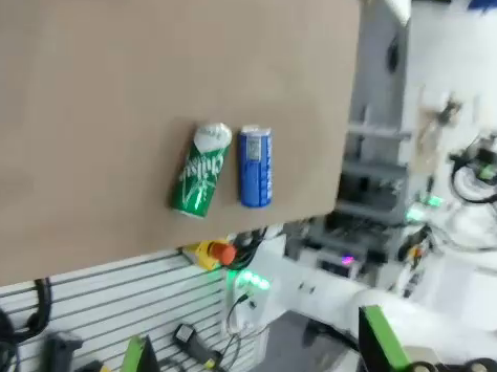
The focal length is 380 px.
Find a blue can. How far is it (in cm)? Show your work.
Position in the image: (254, 138)
Opposite edges: (254, 127), (256, 207)
Size in pixels = sqrt((256 - 254)^2 + (207 - 127)^2) = 80 px
True size: about 13.4 cm
Depth = focal length * true size / size in pixels = 380 * 13.4 / 80 = 63.6 cm
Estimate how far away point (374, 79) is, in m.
3.379
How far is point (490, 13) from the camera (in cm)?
326.2
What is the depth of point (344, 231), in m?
2.895
